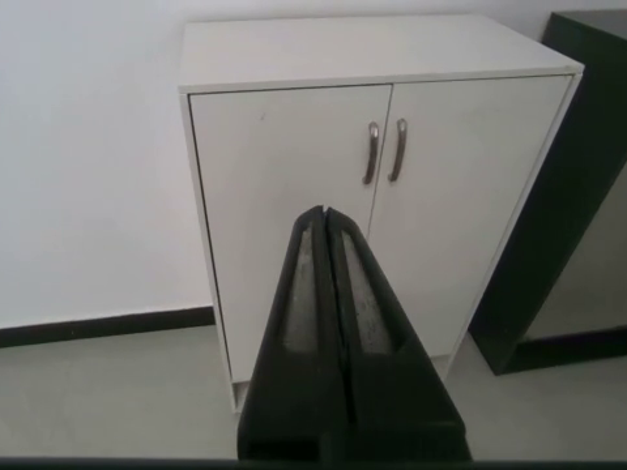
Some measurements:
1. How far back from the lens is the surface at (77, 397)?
Roughly 36.0 inches.
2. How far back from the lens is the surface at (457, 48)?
Roughly 22.2 inches.
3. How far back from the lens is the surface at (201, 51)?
Roughly 20.6 inches.
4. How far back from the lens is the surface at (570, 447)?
Roughly 36.9 inches.
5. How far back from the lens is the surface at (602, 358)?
Roughly 43.2 inches.
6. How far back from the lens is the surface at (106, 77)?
Roughly 26.2 inches.
